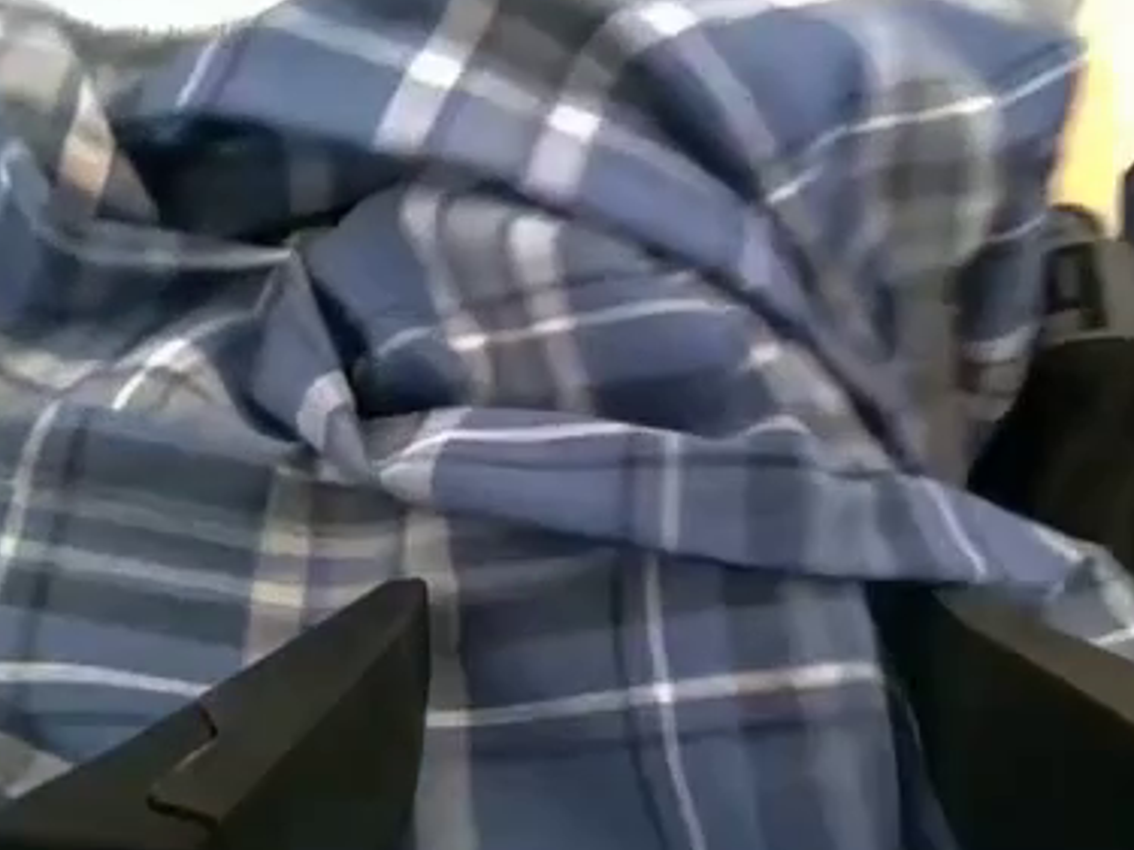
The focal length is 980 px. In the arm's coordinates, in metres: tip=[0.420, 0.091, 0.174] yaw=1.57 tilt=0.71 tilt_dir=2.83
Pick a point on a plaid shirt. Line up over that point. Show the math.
Plaid shirt: at (518, 473)
Going straight down, the gripper lands at: (673, 639)
Offset right in the image ≈ -0.018 m
Offset up in the image ≈ 0.018 m
Image right, in the arm's axes = (cos(yaw), sin(yaw)) = (cos(1.57), sin(1.57)) = (0.001, 1.000)
Image up, in the arm's axes = (-sin(yaw), cos(yaw)) = (-1.000, 0.001)
Move = offset right · image right + offset up · image up = -0.018 · (0.001, 1.000) + 0.018 · (-1.000, 0.001) = (-0.018, -0.018) m
Goal = tip + move = (0.420, 0.091) + (-0.018, -0.018) = (0.402, 0.073) m
Length of the move = √((-0.018)² + (-0.018)²) = 0.025 m
Lined up to begin with (within 0.02 m)? 0.025 ≥ 0.02, so no
